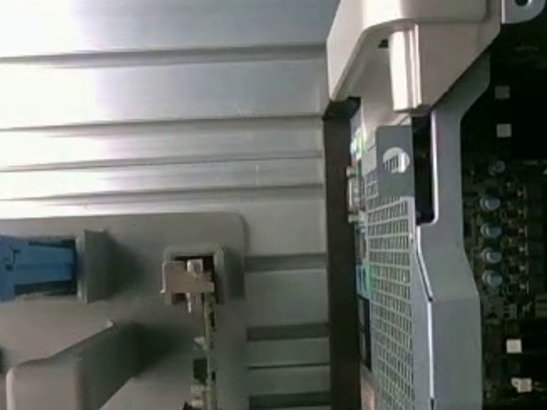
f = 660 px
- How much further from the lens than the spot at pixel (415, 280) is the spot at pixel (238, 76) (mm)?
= 160
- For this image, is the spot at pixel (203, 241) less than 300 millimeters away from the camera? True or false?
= false
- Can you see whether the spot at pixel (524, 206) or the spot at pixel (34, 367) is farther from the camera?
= spot at pixel (524, 206)
